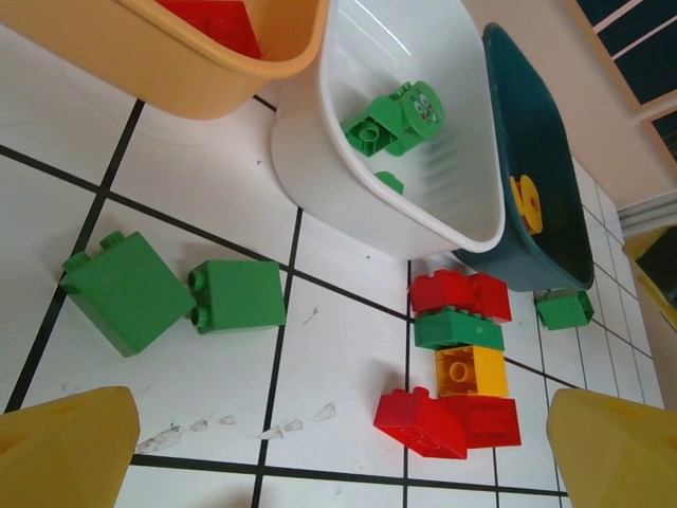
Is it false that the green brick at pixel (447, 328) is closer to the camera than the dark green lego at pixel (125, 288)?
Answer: Yes.
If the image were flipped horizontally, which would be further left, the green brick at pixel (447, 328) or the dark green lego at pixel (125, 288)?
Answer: The green brick.
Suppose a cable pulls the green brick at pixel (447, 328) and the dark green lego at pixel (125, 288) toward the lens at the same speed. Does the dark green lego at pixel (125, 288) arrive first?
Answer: Yes.
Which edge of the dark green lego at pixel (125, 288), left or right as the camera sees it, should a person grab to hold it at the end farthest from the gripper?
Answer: Left.
